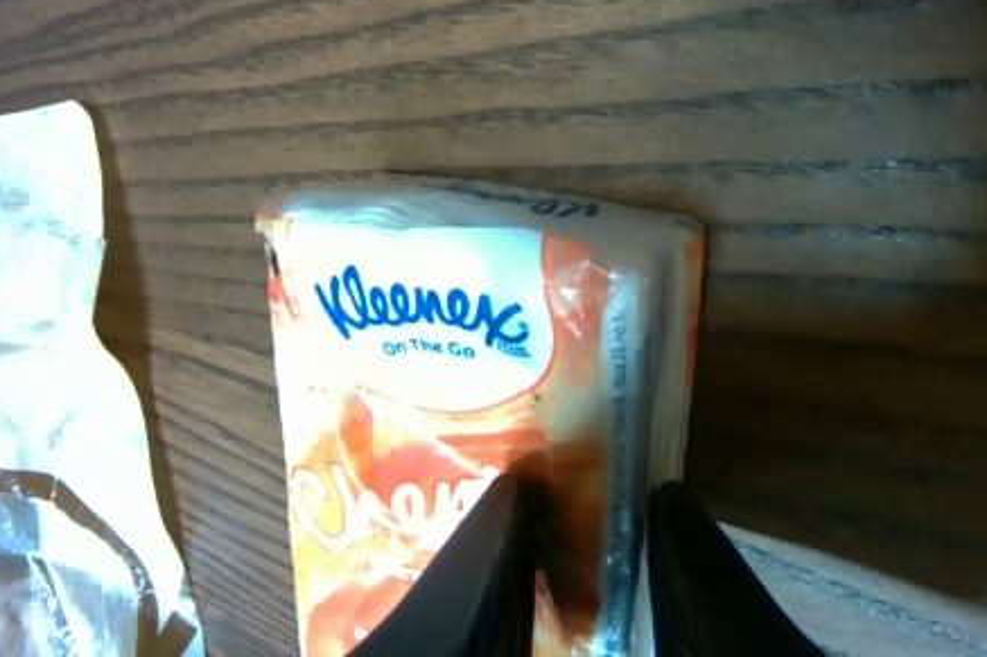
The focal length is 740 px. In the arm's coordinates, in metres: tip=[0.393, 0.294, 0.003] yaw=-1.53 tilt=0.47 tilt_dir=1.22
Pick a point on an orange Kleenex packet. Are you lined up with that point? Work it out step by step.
Orange Kleenex packet: pixel (450, 364)
Going straight down, the gripper lands at: (599, 516)
Offset right in the image ≈ -0.014 m
Offset up in the image ≈ 0.023 m
Image right, in the arm's axes = (cos(yaw), sin(yaw)) = (cos(-1.53), sin(-1.53)) = (0.041, -0.999)
Image up, in the arm's axes = (-sin(yaw), cos(yaw)) = (0.999, 0.041)
Move = offset right * image right + offset up * image up = -0.014 * (0.041, -0.999) + 0.023 * (0.999, 0.041) = (0.022, 0.015) m
Target = tip + move = (0.393, 0.294) + (0.022, 0.015) = (0.415, 0.309) m
Length of the move = sqrt(0.022^2 + 0.015^2) = 0.027 m
Lined up (within 0.02 m)? 0.027 >= 0.02, so no
